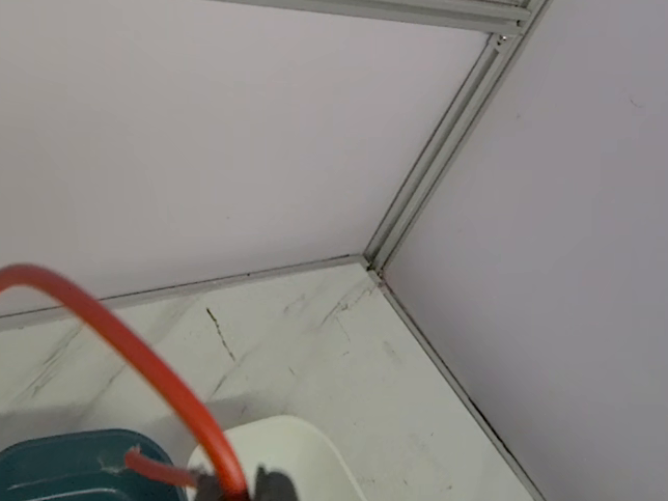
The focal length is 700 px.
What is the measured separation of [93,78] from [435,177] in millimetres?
545

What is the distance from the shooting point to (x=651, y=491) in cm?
86.7

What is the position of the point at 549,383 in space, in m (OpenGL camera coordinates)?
(0.256, -0.142, -0.938)

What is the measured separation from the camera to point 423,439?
0.869 meters

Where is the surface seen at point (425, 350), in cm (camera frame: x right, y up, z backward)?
(11.8, -11.9, -102.1)

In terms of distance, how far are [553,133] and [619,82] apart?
0.098m

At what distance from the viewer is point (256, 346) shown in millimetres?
839

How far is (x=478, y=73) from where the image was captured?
0.905m

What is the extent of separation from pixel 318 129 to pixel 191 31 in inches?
9.64

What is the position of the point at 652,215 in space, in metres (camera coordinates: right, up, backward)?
(0.338, 0.043, -0.809)

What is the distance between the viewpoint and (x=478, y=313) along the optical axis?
3.277ft

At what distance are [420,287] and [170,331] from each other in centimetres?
40.9

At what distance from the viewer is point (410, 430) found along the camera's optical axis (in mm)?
868

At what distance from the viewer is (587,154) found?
84.8cm

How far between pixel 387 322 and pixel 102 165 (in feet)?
1.530

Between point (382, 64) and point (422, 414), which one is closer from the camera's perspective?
point (382, 64)

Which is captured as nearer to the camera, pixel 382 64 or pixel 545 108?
pixel 382 64

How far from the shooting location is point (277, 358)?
84.2cm

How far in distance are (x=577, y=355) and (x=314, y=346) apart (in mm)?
309

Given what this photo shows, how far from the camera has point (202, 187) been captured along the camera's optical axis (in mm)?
763
